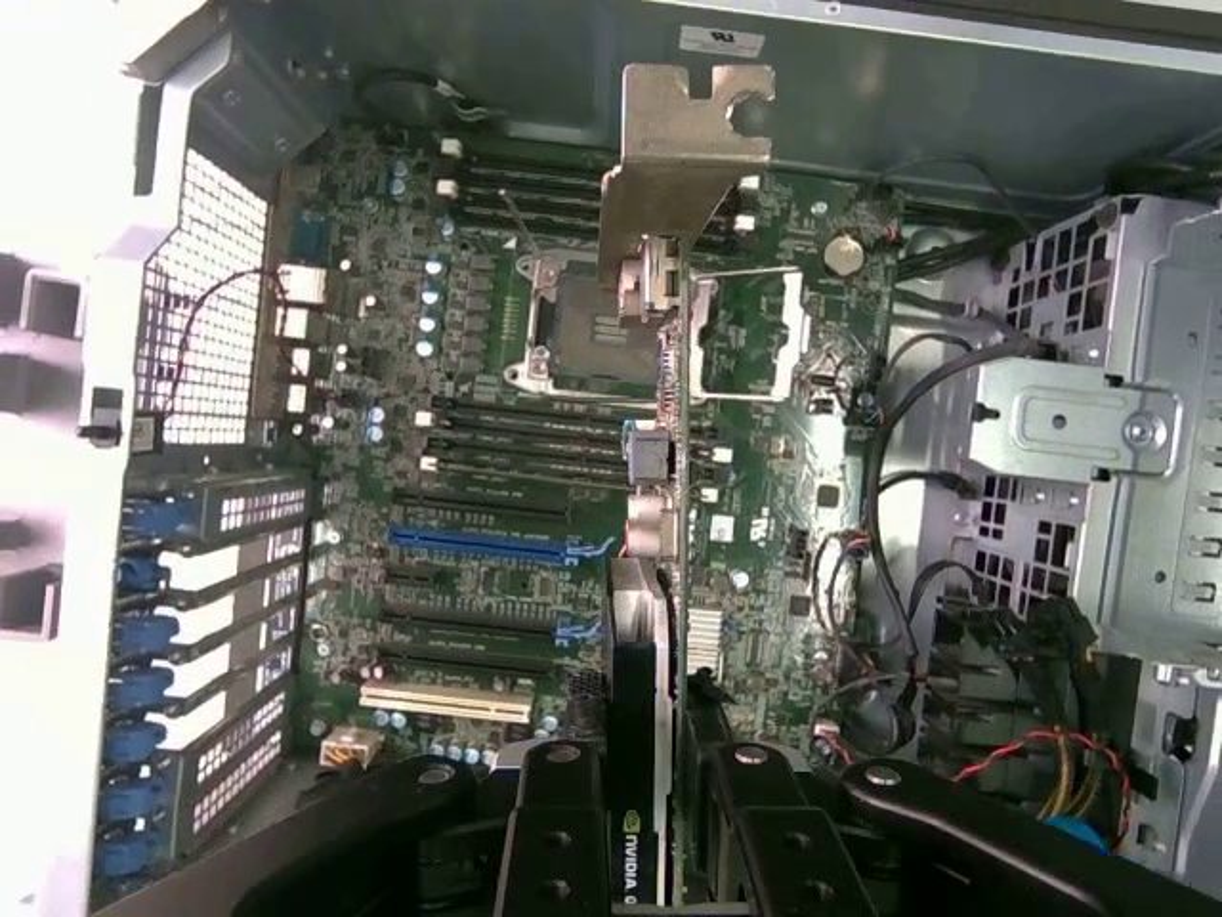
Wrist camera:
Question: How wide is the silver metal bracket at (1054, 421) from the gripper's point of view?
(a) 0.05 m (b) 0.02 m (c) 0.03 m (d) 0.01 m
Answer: a

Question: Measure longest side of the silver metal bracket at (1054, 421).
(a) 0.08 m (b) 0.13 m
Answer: a

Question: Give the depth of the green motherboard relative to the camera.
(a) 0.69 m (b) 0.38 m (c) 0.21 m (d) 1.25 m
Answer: b

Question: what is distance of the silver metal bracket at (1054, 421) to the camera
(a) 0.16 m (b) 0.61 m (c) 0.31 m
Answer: c

